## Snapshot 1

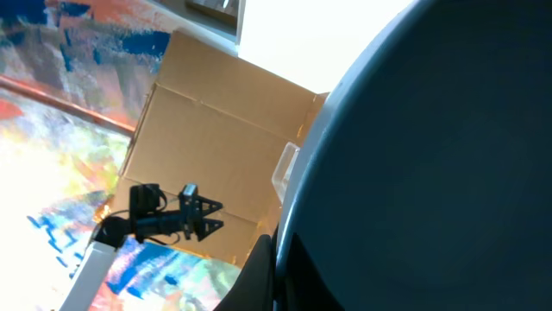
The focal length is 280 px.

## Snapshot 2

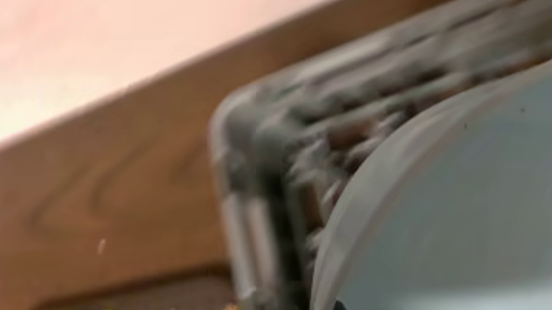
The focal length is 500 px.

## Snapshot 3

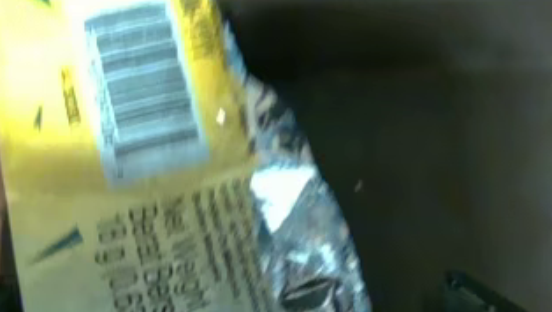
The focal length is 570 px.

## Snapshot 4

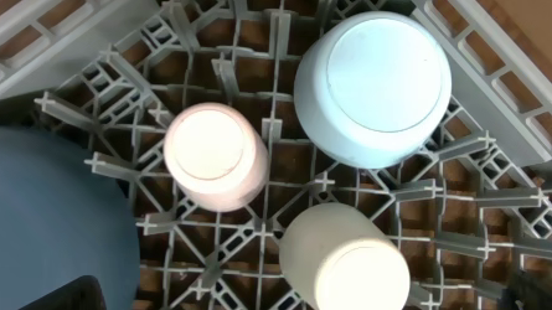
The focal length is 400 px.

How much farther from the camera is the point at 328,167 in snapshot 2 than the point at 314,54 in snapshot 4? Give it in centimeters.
10.7 cm
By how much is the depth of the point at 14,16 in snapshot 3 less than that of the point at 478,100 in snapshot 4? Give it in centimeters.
23.9 cm
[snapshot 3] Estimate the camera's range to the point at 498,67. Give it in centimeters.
12.6 cm
